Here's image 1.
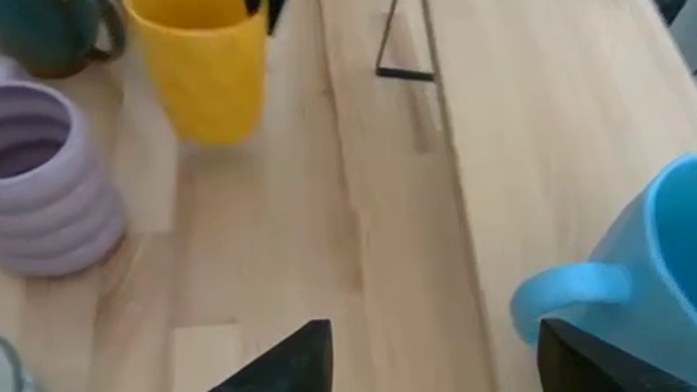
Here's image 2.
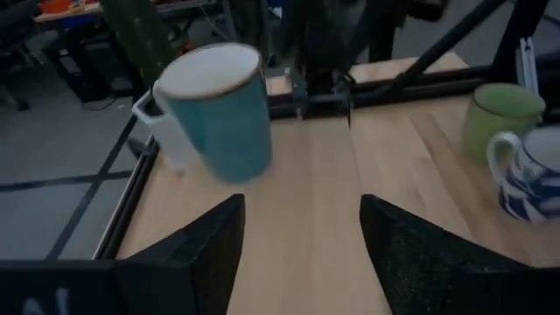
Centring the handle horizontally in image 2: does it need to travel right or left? left
